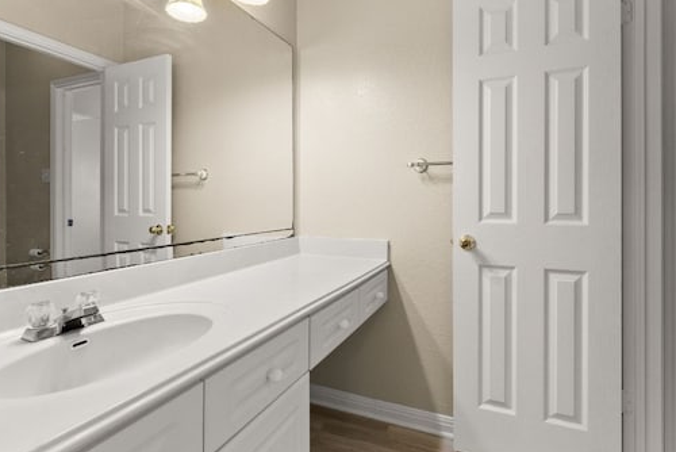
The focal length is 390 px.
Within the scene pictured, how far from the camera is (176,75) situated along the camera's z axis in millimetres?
1349

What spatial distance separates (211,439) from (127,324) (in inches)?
15.0

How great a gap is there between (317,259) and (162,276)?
2.52 ft

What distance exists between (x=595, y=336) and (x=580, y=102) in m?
0.86

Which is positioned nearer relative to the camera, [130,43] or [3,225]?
[3,225]

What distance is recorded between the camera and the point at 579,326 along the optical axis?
145 cm

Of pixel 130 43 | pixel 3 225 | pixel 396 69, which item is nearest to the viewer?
pixel 3 225

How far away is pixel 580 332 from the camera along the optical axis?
1.45 metres

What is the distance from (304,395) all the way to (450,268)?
902 millimetres

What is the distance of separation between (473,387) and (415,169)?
3.12ft

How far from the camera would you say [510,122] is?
58.7 inches

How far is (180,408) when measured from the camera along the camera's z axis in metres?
0.68

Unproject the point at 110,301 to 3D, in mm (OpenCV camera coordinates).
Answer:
(-637, 207, 1139)

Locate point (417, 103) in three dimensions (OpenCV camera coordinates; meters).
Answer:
(0.36, -0.56, 1.75)

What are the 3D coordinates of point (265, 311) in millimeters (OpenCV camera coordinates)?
(-183, 217, 1026)

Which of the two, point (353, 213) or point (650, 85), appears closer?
point (650, 85)

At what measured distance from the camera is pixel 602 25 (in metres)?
1.31

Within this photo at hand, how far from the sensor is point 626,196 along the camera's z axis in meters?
1.38

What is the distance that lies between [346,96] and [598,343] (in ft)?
4.85

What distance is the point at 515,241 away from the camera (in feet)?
4.94

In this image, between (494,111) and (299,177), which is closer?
(494,111)

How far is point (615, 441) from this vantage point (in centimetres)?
142

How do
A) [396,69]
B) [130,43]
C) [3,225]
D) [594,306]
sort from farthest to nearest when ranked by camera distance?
[396,69], [594,306], [130,43], [3,225]
